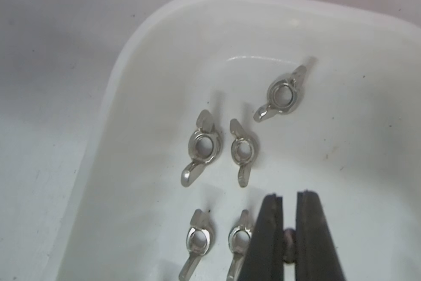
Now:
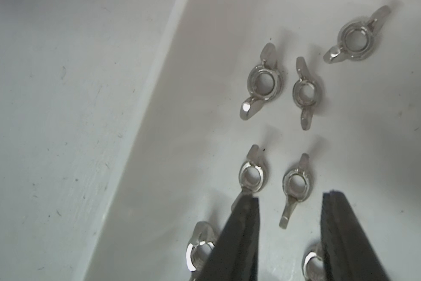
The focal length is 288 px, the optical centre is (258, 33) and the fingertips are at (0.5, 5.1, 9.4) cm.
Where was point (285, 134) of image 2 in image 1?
[228, 192]
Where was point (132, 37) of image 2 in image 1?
[70, 118]
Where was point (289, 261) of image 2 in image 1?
out of view
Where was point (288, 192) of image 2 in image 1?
[234, 249]
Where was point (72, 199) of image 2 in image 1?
out of view
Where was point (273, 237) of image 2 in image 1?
out of view
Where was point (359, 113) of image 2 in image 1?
[292, 160]
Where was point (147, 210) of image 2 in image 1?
out of view
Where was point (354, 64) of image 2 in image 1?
[283, 117]
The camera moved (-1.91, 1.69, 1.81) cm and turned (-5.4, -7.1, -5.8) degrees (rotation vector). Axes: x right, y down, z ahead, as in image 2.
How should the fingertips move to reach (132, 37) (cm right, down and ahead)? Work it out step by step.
In image 1: (70, 118)
Lens distortion: small, but non-square pixels can throw off triangulation
Estimated depth ~ 17.7 cm
Right of the camera = (x - centre x) * depth / focal length = (132 - 258) * 17.7 / 288 = -7.7 cm
Down from the camera = (y - centre y) * depth / focal length = (37 - 33) * 17.7 / 288 = 0.2 cm
From the fingertips = (right, down, depth) - fingertips = (-7.7, 0.2, 17.7) - (0.5, 5.1, 9.4) = (-8.2, -4.9, 8.3) cm
Between the fingers? no
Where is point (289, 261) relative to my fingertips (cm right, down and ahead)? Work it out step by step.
In image 1: out of view, so can't triangulate
Estimated depth ~ 13.0 cm
Right of the camera ~ 1.4 cm
Down from the camera ~ 9.6 cm
From the fingertips = (right, down, depth) - fingertips = (1.4, 9.6, 13.0) - (0.5, 5.1, 9.4) = (0.9, 4.5, 3.6) cm
Between the fingers? no
